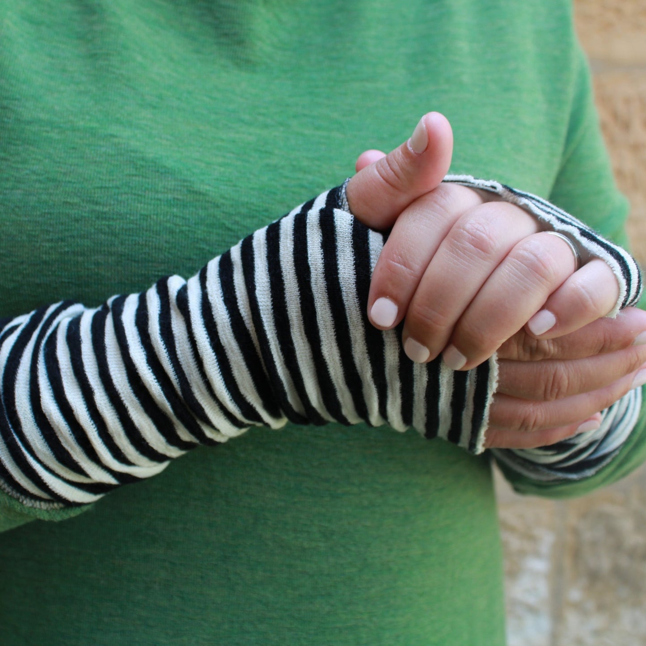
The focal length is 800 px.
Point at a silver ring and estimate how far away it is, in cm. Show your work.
Pixel: (571, 247)
Opposite edges: (557, 231), (580, 266)
Span in the image = √((580 - 557)² + (266 - 231)²) = 42 px
Physical span ≈ 1.4 cm
Depth = focal length · physical span / span in the image = 800 · 1.4 / 42 = 26.7 cm
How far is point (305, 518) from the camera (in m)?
0.36
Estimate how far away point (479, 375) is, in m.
0.28
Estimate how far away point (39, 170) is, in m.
0.34
